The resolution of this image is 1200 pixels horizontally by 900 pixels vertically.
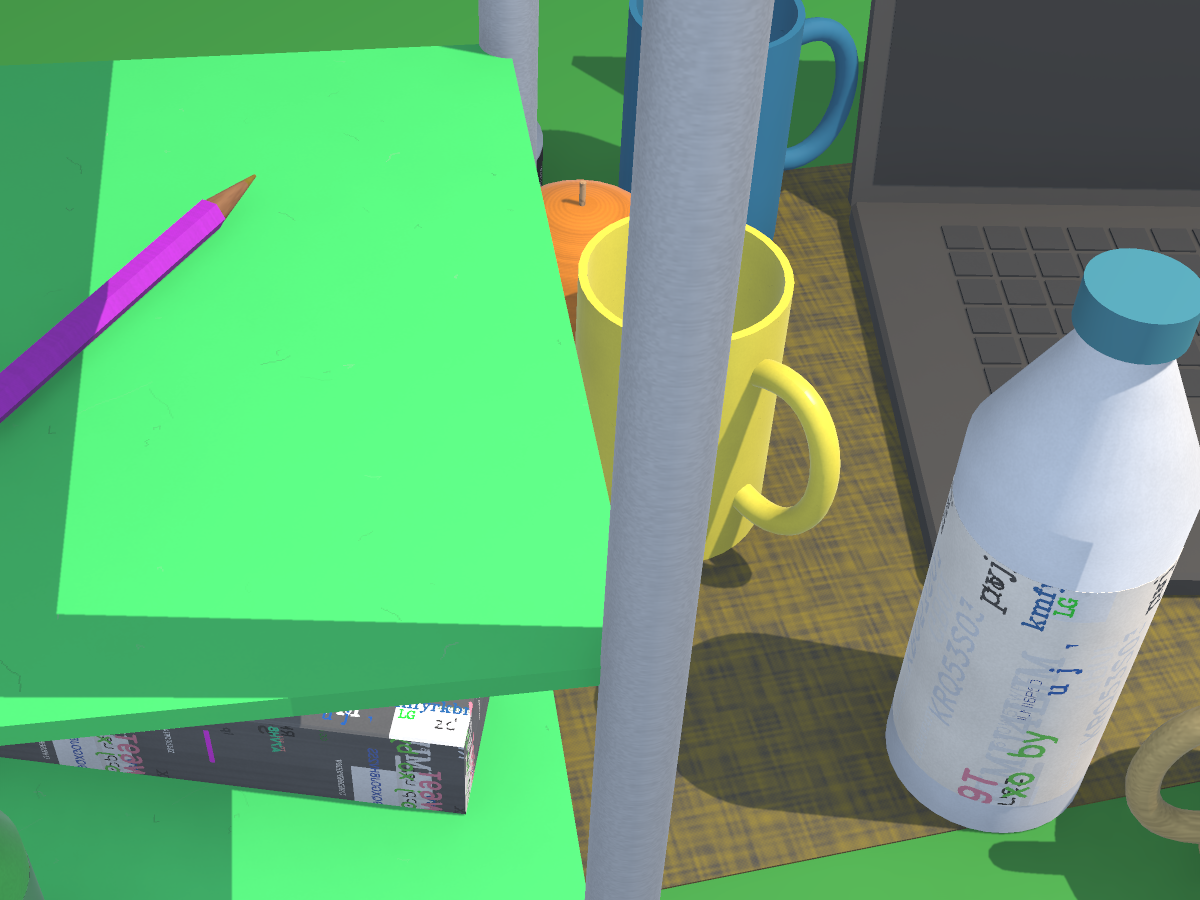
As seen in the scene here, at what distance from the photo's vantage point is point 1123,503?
16.54 inches

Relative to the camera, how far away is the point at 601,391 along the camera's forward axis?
0.551m

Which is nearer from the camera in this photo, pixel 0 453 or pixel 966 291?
pixel 0 453

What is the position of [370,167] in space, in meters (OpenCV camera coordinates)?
(-0.066, -0.081, 0.468)

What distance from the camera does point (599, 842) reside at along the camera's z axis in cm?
38.2

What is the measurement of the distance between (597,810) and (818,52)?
0.573 m

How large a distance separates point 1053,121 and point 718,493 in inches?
10.65

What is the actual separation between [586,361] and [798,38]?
192 mm

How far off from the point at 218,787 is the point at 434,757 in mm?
75

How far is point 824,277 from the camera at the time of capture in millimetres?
718

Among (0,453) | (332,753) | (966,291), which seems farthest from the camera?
(966,291)

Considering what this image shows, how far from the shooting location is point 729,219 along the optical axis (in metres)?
0.255

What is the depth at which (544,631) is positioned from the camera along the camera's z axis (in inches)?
13.76

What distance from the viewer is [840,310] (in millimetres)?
702

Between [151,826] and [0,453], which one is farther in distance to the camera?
[151,826]

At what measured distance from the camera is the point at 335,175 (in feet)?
1.525

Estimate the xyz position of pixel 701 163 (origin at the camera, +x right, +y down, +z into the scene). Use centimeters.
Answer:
(1.5, -4.3, 24.5)

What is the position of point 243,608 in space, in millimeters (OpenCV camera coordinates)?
(-76, 34, 351)

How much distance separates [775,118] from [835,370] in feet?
0.351

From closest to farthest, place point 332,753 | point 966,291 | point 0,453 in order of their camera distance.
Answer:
point 0,453 → point 332,753 → point 966,291

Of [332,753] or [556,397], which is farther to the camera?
[332,753]

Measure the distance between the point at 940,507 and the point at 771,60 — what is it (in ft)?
0.626

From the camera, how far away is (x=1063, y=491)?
42.2cm
